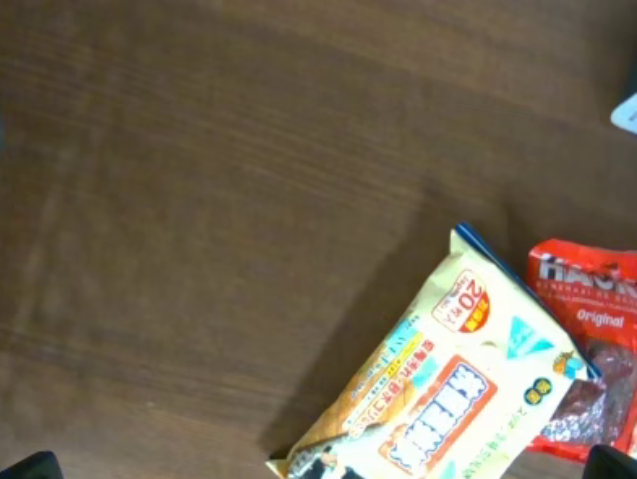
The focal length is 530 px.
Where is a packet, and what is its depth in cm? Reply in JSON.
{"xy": [449, 398], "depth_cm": 34.5}
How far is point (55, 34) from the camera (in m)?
0.35
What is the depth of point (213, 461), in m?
0.37
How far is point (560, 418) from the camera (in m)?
0.36
